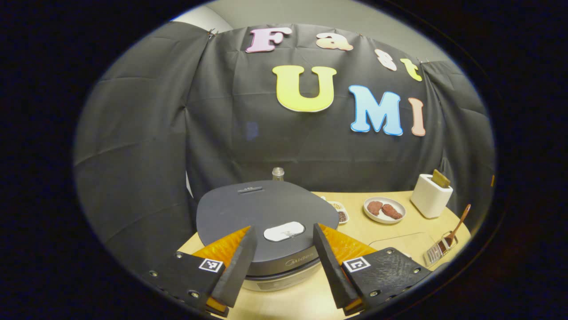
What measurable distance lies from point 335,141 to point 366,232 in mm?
527

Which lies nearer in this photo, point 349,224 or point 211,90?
point 349,224

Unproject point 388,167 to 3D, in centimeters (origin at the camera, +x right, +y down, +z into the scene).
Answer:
(66.0, 4.7, 70.4)

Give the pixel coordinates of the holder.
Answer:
(437,251)

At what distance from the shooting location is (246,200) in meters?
0.230

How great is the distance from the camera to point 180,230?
2.013ft

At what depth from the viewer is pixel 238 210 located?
0.657 ft

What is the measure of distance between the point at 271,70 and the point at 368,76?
59.5 cm

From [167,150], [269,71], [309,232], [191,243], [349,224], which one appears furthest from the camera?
[269,71]

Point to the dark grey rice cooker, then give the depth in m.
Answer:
(266, 213), 0.197 m

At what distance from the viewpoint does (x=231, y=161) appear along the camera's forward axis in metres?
0.766

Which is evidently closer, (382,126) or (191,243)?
(191,243)

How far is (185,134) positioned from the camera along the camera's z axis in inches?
28.16

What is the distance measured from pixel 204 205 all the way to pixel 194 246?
0.786 feet

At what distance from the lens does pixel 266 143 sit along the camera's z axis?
732mm

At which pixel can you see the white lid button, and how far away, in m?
(284, 231), 0.160 m

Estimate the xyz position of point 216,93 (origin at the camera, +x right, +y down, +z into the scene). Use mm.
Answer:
(-391, -455, 683)

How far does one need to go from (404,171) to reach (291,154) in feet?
2.613

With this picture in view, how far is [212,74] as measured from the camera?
0.655 meters

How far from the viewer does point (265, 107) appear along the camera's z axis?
68.9 centimetres
